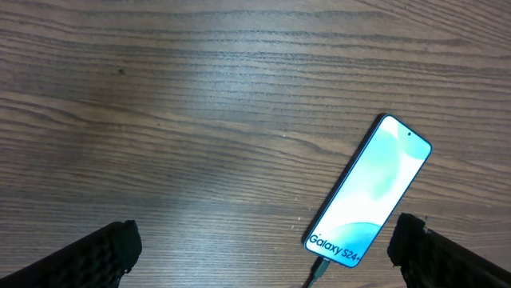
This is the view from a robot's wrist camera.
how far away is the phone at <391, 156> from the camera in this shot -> It's roughly 25.7 centimetres from the lens.
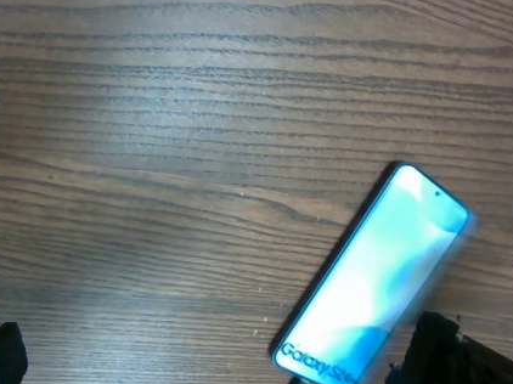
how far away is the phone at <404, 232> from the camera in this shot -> It's roughly 25.9 centimetres from the lens.
